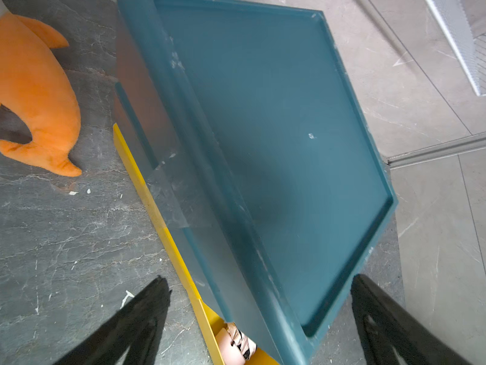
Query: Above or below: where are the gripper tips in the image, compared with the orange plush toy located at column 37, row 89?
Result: below
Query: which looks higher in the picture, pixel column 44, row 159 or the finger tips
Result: pixel column 44, row 159
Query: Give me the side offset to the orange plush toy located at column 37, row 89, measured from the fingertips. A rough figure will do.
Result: 0.22 meters to the left
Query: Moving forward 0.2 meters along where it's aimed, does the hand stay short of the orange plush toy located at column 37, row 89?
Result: no
